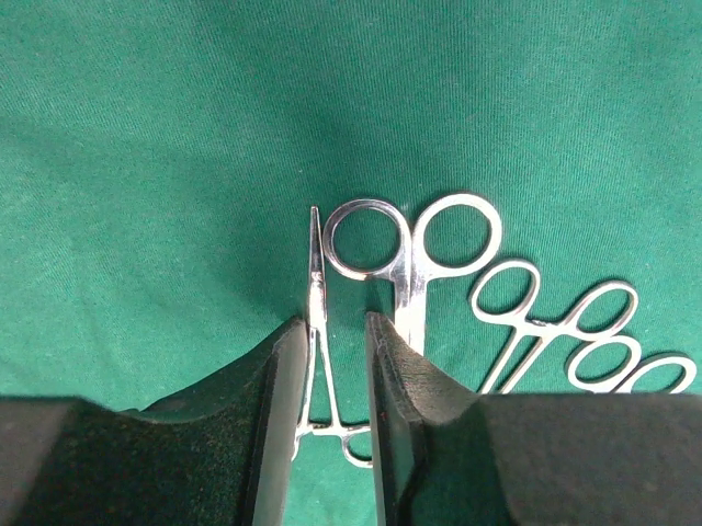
Counting only the direction the gripper points, the thin silver instrument @ (410, 269) is ahead of the jaw tips by 0.5 centimeters.
The straight-line distance between the gripper tips and the dark green cloth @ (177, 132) is 7.7 centimeters.
The thin silver instrument @ (410, 269) lies to the gripper's right.
